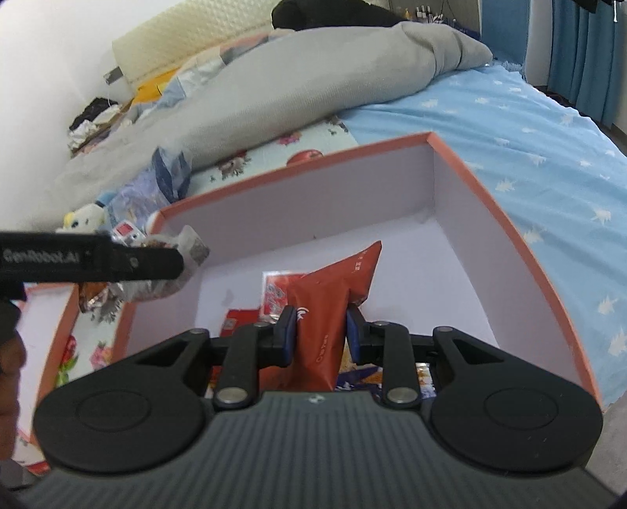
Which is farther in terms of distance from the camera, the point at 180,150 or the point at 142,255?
the point at 180,150

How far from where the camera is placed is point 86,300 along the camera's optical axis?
368mm

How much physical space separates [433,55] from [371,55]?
17.6 cm

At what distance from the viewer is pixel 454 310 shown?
0.270 meters

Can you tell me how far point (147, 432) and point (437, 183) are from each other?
0.335m

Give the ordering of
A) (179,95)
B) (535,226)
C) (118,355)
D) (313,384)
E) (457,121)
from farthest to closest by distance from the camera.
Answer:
(179,95) > (457,121) > (535,226) > (118,355) > (313,384)

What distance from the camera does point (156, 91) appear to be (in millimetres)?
1303

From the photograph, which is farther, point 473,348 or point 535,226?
point 535,226

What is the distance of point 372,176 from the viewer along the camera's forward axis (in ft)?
1.045

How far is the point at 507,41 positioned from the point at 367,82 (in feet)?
4.149

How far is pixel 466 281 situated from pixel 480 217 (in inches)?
3.60

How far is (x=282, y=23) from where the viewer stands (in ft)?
3.077

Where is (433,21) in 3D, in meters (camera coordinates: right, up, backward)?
(0.756, 1.452, -1.392)

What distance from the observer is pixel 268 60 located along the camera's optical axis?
67.1 cm

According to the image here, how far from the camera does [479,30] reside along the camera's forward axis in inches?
46.59

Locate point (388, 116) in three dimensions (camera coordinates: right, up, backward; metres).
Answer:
(0.143, 0.255, -0.538)

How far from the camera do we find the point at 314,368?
0.106 m

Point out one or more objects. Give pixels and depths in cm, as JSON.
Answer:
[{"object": "red packet", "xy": [325, 309], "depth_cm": 12.8}]
